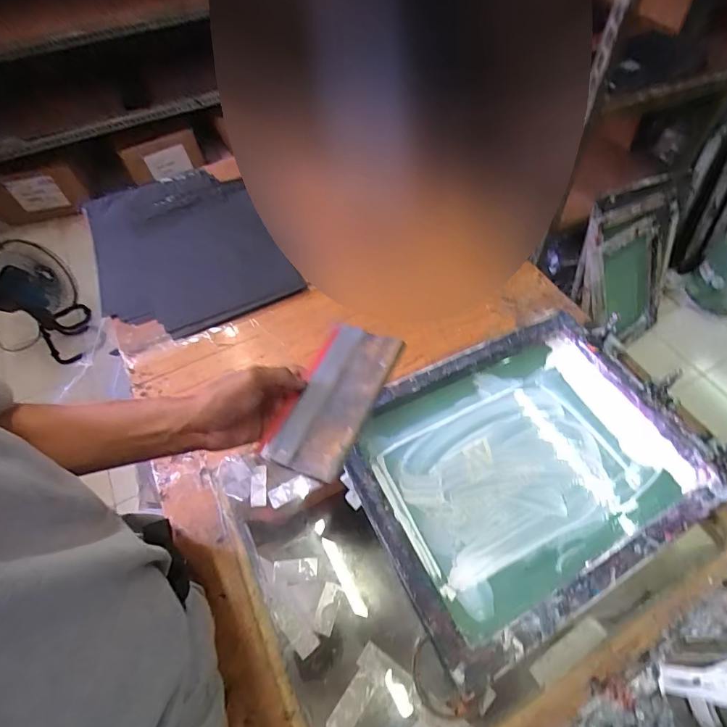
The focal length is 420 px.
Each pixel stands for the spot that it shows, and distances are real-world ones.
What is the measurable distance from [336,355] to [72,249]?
1896 mm

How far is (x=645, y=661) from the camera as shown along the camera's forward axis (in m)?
0.445

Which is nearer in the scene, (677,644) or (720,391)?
(677,644)

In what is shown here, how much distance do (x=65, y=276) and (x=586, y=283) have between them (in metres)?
1.837

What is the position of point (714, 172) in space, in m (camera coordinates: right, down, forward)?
(1.352, -0.733, 1.531)

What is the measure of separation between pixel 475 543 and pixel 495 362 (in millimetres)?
287

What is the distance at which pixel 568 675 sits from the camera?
0.449m

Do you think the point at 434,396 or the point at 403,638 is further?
the point at 434,396

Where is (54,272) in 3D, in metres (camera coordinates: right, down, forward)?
(-1.064, -0.314, 1.558)

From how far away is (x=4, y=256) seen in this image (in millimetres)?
1532

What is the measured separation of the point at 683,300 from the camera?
164.8 centimetres

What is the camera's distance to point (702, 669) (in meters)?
0.383

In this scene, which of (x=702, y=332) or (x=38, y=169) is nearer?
(x=702, y=332)

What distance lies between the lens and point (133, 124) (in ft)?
5.868

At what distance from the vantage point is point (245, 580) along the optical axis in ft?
1.766

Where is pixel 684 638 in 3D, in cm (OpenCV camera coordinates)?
(37.7, 32.4, 45.4)

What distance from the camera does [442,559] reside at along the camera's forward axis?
1.620 feet

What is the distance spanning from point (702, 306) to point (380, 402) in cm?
180.0

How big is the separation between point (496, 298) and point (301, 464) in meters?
0.500

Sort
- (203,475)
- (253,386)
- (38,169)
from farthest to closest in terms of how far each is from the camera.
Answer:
1. (38,169)
2. (203,475)
3. (253,386)

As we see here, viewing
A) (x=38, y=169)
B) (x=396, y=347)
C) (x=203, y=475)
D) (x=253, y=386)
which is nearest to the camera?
(x=253, y=386)

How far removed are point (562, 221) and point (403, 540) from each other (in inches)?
57.49

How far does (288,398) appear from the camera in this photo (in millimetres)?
458
